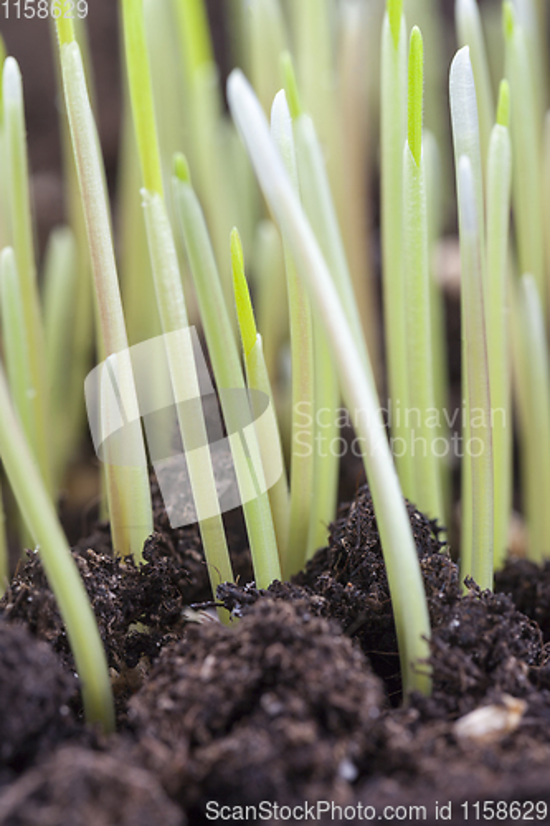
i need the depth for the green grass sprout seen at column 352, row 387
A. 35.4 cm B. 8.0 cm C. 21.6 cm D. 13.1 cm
B
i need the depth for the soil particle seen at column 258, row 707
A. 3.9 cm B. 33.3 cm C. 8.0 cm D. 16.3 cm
C
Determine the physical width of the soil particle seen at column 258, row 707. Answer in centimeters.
1.9 cm
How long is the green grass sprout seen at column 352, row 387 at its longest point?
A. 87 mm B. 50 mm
B
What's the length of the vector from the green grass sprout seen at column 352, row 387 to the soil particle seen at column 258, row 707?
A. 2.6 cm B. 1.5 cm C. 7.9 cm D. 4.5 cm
A
